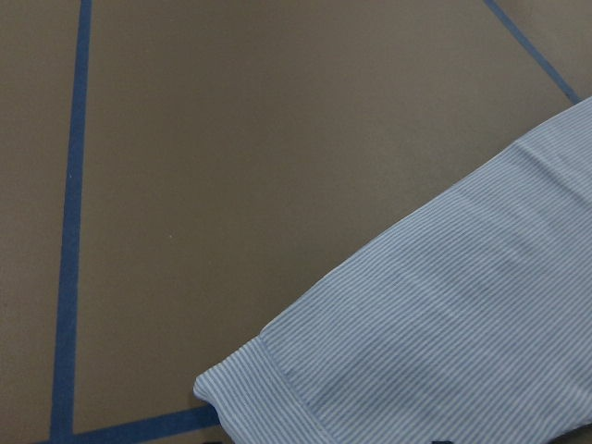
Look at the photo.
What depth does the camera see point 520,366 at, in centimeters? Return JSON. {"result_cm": 22.9}
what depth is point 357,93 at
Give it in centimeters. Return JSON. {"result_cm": 34.8}
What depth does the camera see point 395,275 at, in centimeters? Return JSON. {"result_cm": 25.4}
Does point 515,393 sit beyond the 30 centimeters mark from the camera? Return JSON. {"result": false}
